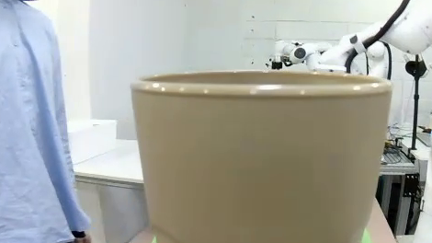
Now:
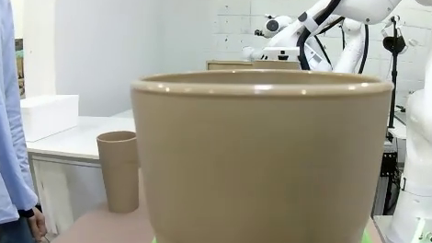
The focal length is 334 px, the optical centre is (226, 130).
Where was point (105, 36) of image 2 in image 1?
[136, 61]
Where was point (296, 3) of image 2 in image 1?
[322, 27]
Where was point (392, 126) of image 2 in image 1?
[414, 148]
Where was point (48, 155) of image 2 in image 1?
[88, 178]
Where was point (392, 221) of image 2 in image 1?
[413, 240]
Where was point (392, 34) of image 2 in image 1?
[413, 59]
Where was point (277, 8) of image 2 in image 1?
[302, 32]
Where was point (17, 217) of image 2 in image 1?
[72, 238]
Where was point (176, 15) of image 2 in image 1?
[203, 39]
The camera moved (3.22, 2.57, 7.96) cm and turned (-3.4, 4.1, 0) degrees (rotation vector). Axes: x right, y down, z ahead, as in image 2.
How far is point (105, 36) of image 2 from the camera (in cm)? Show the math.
Same point in image 1: (136, 61)
Lens distortion: too large to triangulate
Depth by eye ≈ 236.0 cm
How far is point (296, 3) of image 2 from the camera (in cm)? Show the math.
Same point in image 1: (322, 27)
Lens distortion: too large to triangulate
Depth by eye ≈ 333.8 cm
